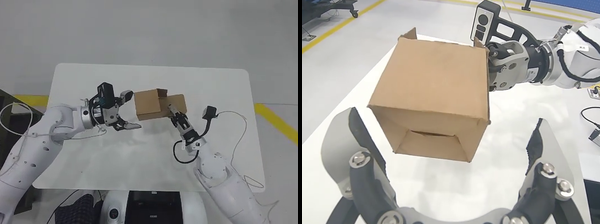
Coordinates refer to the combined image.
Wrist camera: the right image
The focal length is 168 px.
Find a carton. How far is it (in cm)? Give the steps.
Position in the image: (433, 89)
Edge pixels: (373, 91), (489, 106)
Span in the image = √((489 - 373)² + (106 - 91)²) = 117 px
Physical span ≈ 7.9 cm
Distance from the camera = focal length · physical span / span in the image = 168 · 7.9 / 117 = 11.3 cm
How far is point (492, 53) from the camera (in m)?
0.21
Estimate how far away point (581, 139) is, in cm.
113.3
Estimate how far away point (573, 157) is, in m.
0.38
